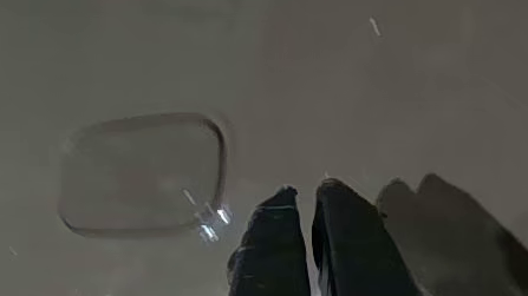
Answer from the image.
Prompt: Tell me the width of the oval release button at (142, 171) in the real world. No need to be exact.
Response: 3 cm.

Prompt: what is distance of the oval release button at (142, 171) to the camera
No need to be exact.
Response: 21 cm.

